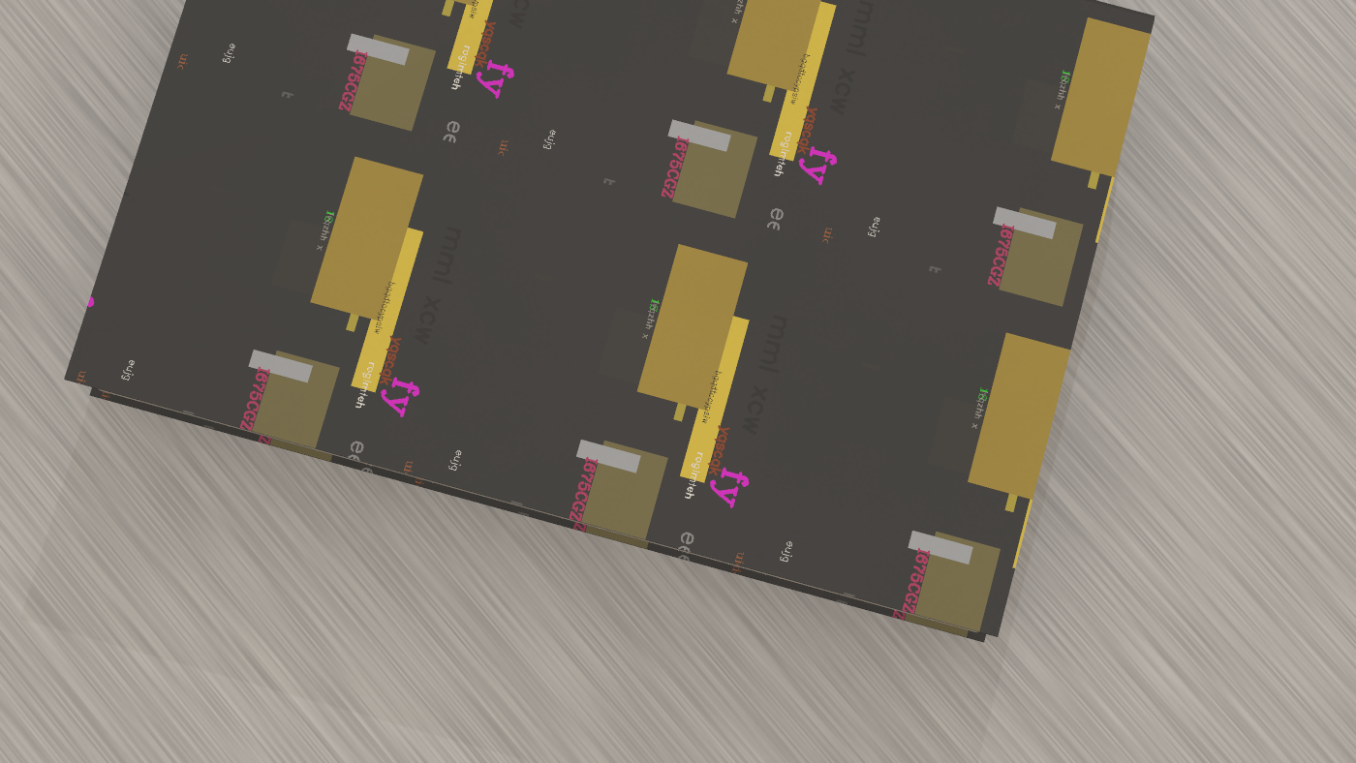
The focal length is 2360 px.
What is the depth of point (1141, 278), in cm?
50.0
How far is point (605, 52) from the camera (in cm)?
48.5
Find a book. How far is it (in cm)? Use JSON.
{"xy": [638, 264], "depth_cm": 47.8}
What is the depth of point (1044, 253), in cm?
47.9
